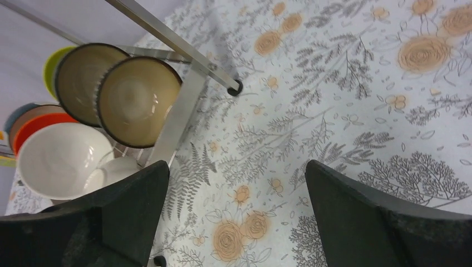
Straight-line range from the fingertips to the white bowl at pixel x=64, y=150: 346 mm.
